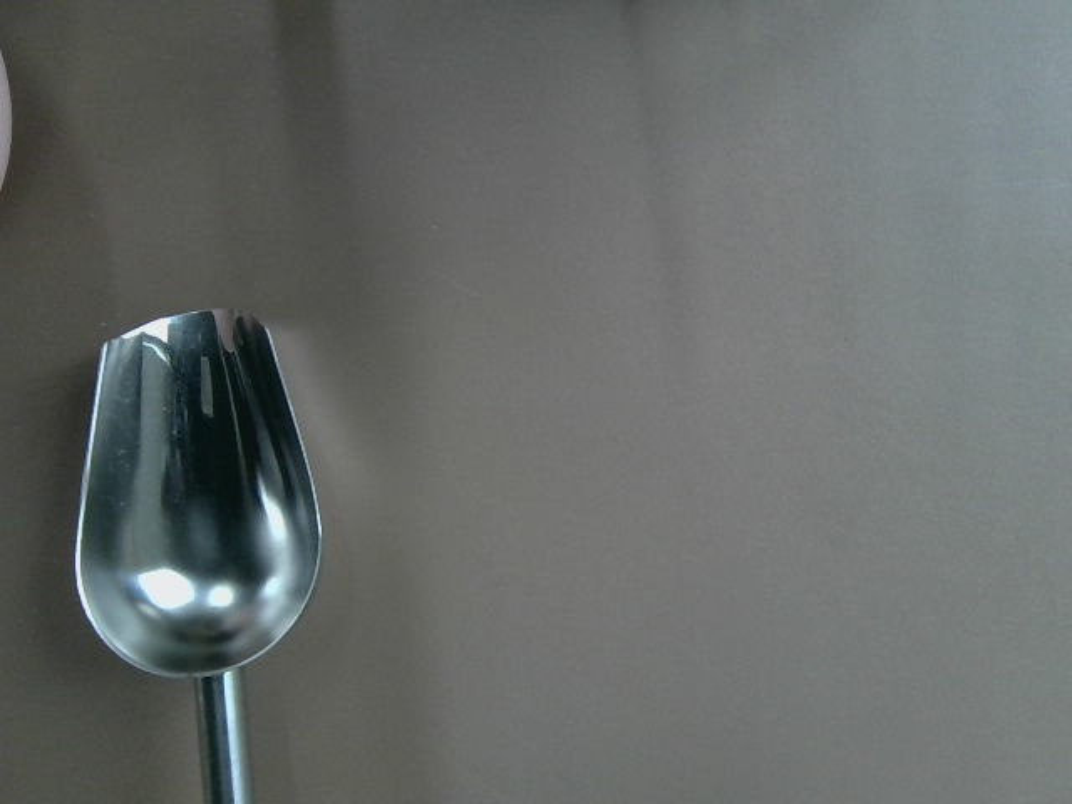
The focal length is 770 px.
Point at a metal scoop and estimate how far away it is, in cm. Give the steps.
Location: (198, 520)
Opposite edges: (76, 556), (319, 556)
Size in pixels = 319 - 76 = 243 px
Physical size ≈ 9.3 cm
Distance = focal length * physical size / size in pixels = 770 * 9.3 / 243 = 29.5 cm
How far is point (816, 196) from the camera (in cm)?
33.2
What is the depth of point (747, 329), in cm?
33.6
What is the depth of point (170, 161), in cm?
33.1
